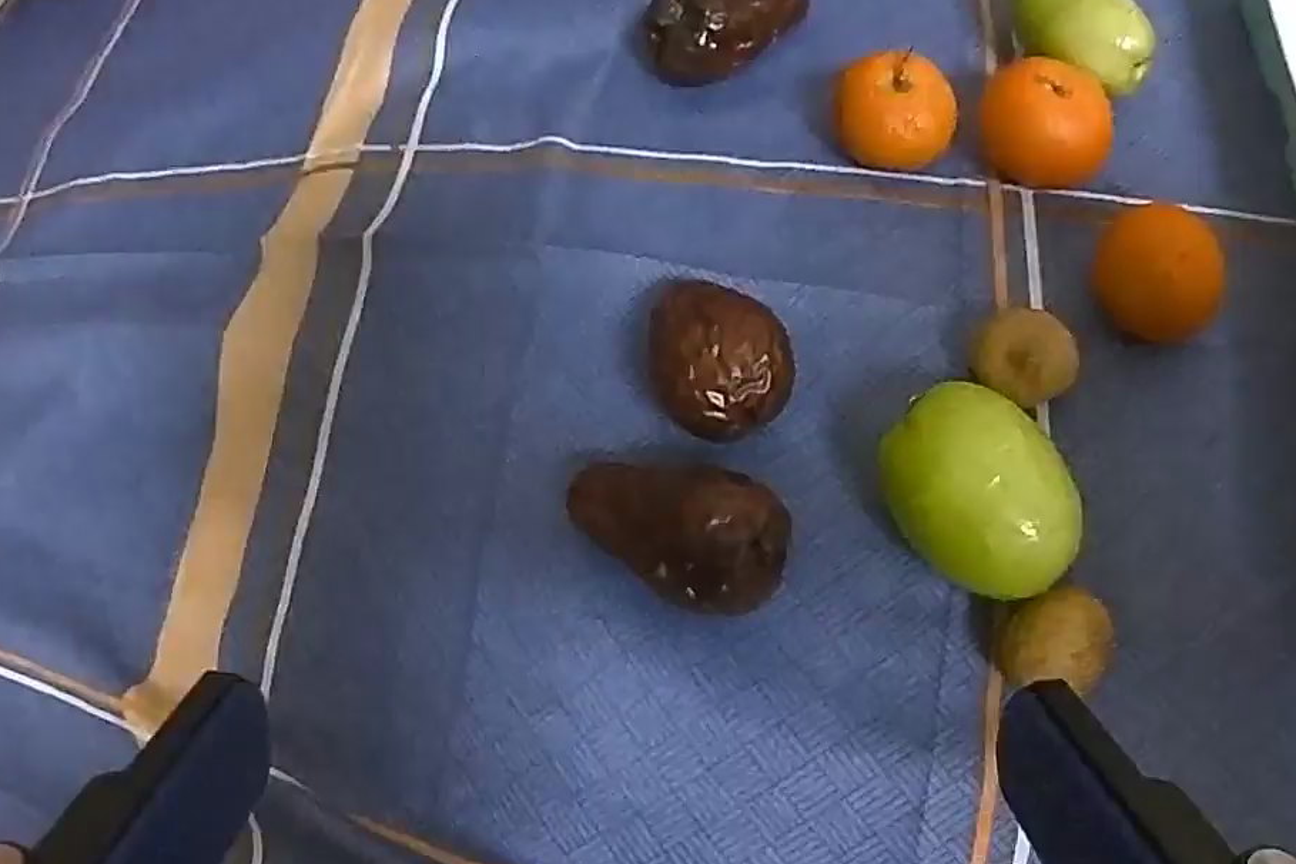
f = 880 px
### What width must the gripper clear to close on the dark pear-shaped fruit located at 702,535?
About 2.9 centimetres across.

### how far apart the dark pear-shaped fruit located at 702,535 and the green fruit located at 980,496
I'd say 5.9 centimetres.

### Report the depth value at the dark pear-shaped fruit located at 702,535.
It's roughly 18.5 centimetres from the lens.

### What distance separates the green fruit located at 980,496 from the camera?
About 16.7 centimetres from the camera.

